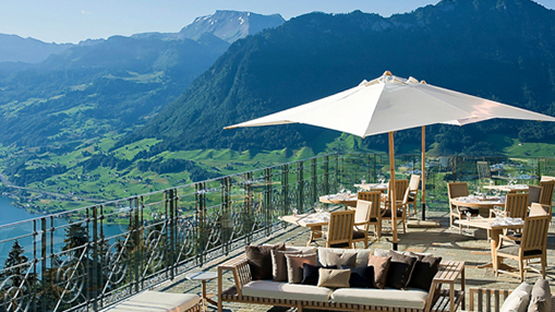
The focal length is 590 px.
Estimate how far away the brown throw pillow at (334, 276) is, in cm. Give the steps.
Endpoints: (318, 277), (349, 278)
Real size: about 32.1 cm
Size in pixels = sqrt((349 - 318)^2 + (278 - 277)^2) = 31 px
Depth = focal length * real size / size in pixels = 590 * 32.1 / 31 = 610.9 cm
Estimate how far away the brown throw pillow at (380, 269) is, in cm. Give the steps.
Endpoints: (379, 256), (379, 288)
Real size: about 33.0 cm
Size in pixels = 288 - 256 = 32 px
Depth = focal length * real size / size in pixels = 590 * 33.0 / 32 = 608.4 cm
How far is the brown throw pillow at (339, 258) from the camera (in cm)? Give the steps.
Endpoints: (326, 258), (356, 258)
Real size: about 31.7 cm
Size in pixels = 356 - 326 = 30 px
Depth = focal length * real size / size in pixels = 590 * 31.7 / 30 = 623.4 cm
